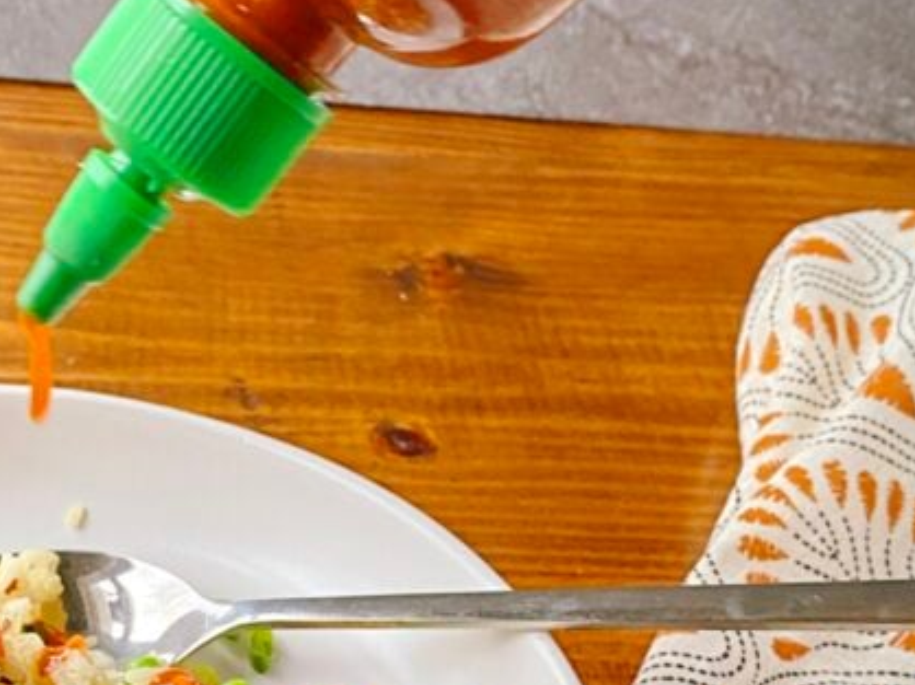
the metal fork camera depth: 46 cm
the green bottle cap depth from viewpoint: 35 cm
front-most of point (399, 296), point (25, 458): point (25, 458)
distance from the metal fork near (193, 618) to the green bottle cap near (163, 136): 13 cm
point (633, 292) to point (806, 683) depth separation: 12 cm
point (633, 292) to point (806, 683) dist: 15 cm
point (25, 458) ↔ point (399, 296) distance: 13 cm
